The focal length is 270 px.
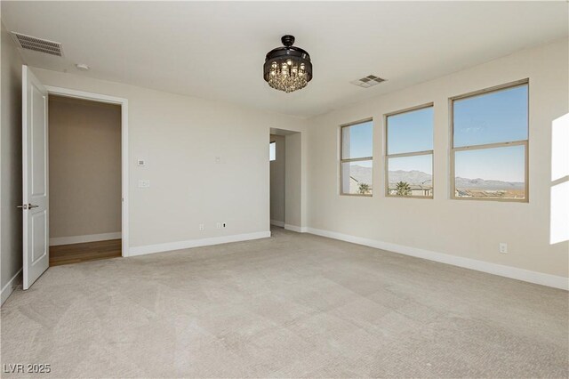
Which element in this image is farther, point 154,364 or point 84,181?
point 84,181

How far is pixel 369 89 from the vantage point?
471 centimetres

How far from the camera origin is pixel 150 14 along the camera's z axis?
2652 millimetres

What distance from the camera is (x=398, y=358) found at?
71.1 inches

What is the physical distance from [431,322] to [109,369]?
2.41 m

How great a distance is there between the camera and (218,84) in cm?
446

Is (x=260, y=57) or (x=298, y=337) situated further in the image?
(x=260, y=57)

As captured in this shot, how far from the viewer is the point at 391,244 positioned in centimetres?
486

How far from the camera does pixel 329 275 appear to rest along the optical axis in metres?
3.50

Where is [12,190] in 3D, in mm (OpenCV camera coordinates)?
(-3068, 15, 3033)

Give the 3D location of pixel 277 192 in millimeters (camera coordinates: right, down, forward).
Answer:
(-197, 92, 7973)

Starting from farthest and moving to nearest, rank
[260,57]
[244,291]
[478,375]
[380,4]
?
[260,57], [244,291], [380,4], [478,375]

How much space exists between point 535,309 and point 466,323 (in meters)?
0.89

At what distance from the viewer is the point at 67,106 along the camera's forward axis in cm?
565

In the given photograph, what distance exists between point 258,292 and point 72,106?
5797 mm

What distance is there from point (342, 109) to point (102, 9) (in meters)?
4.44

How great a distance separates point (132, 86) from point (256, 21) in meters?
2.89

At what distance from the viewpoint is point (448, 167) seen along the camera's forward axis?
4117mm

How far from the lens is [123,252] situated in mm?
4434

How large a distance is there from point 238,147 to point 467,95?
4096mm

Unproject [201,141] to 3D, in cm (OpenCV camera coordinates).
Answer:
(-162, -93, 525)

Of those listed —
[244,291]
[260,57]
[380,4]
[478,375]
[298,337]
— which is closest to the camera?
[478,375]
